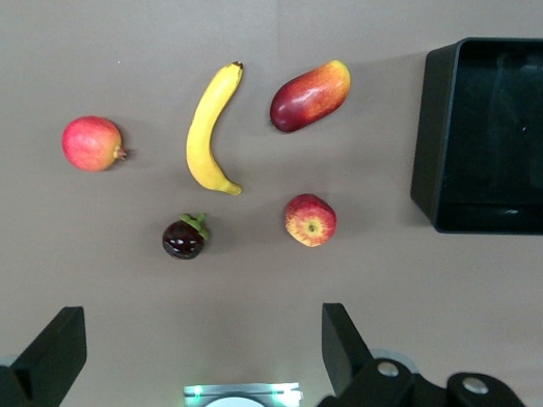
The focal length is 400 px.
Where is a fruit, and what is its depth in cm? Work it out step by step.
Position in the image: (307, 98)
Endpoints: (270, 116), (349, 77)
Size in the image = √((349 − 270)² + (116 − 77)²) = 88 px
Actual size ≈ 11.4 cm
Distance = focal length × actual size ÷ size in the image = 400 × 11.4 ÷ 88 = 51.8 cm
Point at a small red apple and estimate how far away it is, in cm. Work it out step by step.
Position in the image: (309, 224)
Endpoints: (291, 201), (328, 238)
Size in the image = √((328 − 291)² + (238 − 201)²) = 52 px
Actual size ≈ 7.3 cm
Distance = focal length × actual size ÷ size in the image = 400 × 7.3 ÷ 52 = 56.2 cm
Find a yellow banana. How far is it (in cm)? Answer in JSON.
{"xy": [201, 163], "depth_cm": 56.5}
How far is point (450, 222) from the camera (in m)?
0.53
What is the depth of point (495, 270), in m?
0.63
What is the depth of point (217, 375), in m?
0.69
